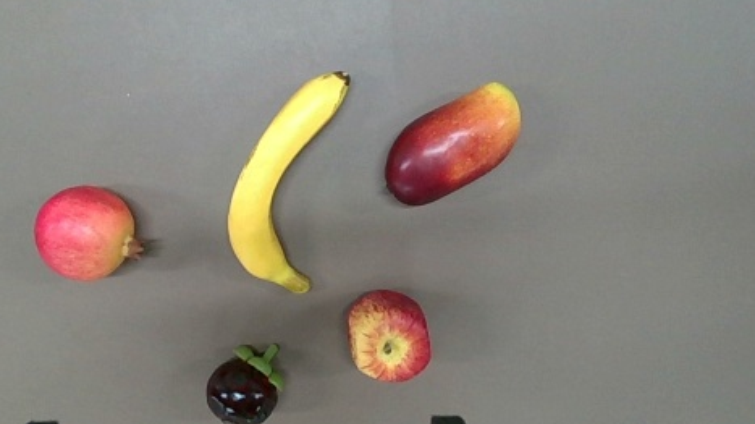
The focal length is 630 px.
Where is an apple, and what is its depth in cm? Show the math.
Position in the image: (390, 337)
Edges: (382, 290), (395, 381)
Apparent size = sqrt((395 - 382)^2 + (381 - 290)^2) = 92 px
Real size ≈ 7.3 cm
Depth = focal length * real size / apparent size = 630 * 7.3 / 92 = 50.0 cm
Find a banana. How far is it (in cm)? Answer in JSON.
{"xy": [272, 182], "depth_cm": 50.9}
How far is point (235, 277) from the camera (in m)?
0.556
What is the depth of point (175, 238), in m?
0.551
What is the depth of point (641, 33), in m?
0.508
